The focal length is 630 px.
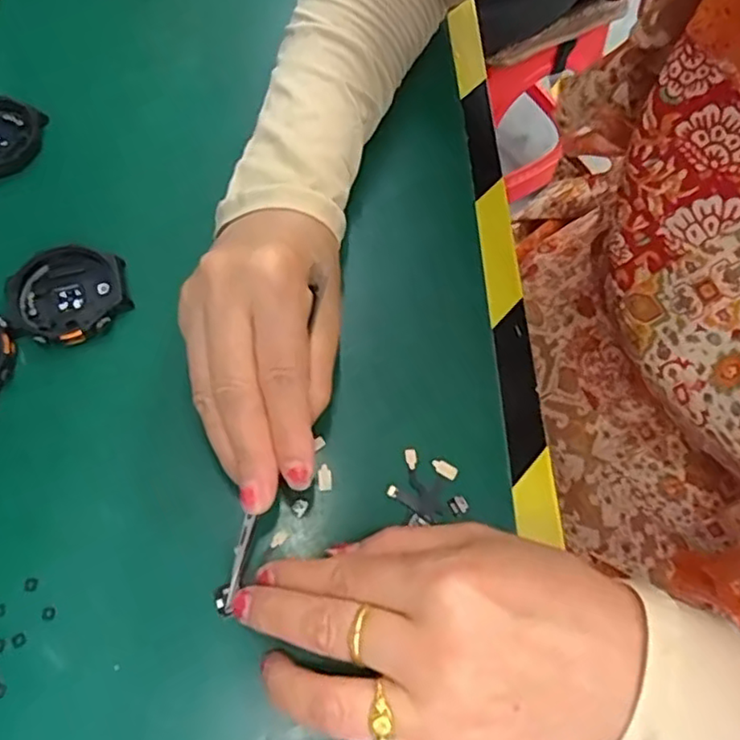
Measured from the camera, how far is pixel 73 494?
254 mm

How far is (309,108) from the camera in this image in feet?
0.952

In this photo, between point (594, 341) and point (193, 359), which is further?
point (594, 341)

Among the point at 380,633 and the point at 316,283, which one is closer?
the point at 380,633

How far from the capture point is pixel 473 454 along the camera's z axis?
0.917ft

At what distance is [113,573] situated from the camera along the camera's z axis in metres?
0.249

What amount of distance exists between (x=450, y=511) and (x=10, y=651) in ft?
0.572

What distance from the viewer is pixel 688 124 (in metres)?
0.234

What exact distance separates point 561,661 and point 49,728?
176 millimetres

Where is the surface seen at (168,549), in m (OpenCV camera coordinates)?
(-0.080, 0.071, 0.255)

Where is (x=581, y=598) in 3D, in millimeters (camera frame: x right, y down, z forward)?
(69, 74, 218)

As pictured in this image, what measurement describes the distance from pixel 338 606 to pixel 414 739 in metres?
0.044

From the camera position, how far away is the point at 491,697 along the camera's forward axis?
201 mm

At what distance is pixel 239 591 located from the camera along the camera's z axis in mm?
246

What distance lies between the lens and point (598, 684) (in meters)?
0.210

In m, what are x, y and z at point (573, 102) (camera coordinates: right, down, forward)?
(0.096, -0.127, 0.295)

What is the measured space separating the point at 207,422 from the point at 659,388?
188 millimetres

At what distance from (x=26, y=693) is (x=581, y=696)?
0.190 meters

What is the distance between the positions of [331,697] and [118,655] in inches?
3.47

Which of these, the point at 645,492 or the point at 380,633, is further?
the point at 645,492

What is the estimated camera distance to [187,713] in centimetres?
23.7

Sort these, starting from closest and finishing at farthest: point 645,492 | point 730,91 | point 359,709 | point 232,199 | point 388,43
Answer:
point 359,709
point 730,91
point 232,199
point 388,43
point 645,492

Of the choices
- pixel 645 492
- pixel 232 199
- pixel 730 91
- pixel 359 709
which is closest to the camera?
pixel 359 709
